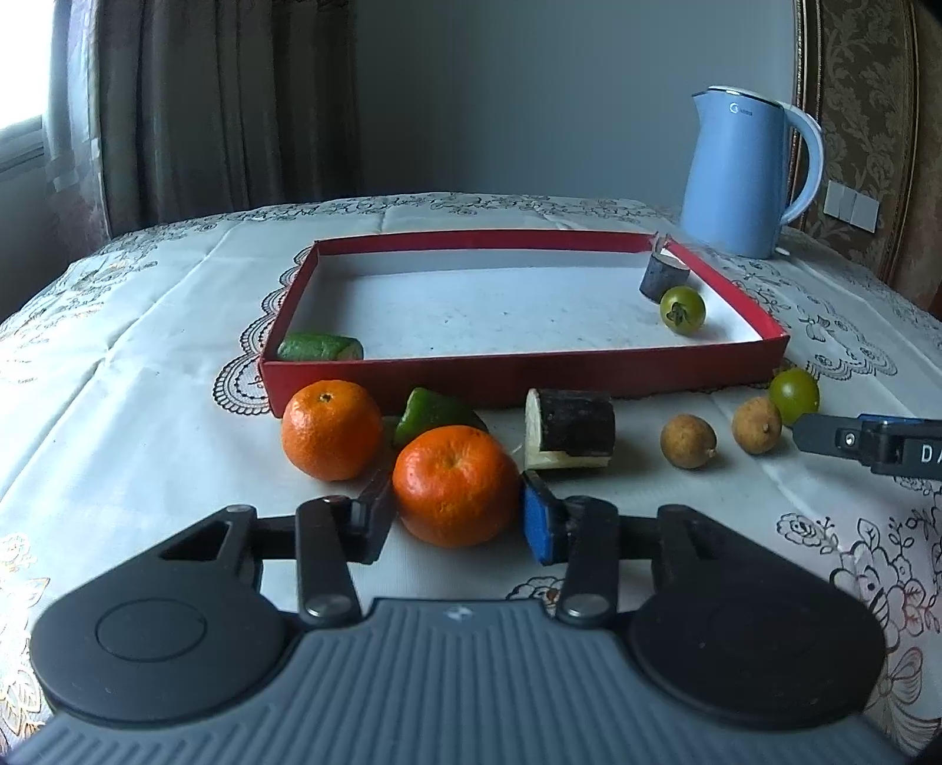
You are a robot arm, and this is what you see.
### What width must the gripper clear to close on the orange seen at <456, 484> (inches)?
1.5 in, roughly.

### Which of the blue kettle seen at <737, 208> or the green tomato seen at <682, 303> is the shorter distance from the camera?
The green tomato, it seems.

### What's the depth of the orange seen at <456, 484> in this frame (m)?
Approximately 0.131 m.

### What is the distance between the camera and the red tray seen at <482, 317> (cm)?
29.0 cm from the camera.

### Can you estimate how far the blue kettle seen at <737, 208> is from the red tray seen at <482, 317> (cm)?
Close to 42.2 cm.

